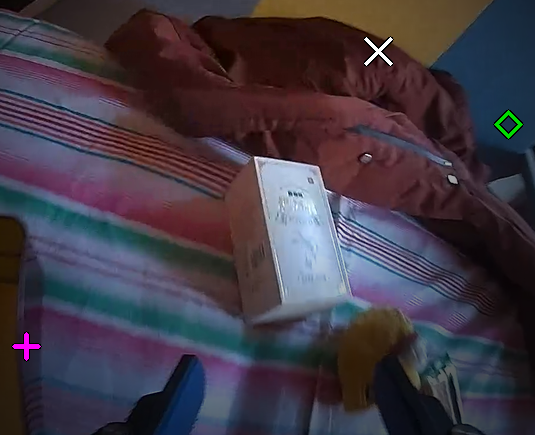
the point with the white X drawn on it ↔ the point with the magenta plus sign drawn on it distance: 0.397 meters
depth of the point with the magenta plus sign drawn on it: 0.158 meters
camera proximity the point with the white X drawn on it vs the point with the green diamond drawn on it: the point with the white X drawn on it
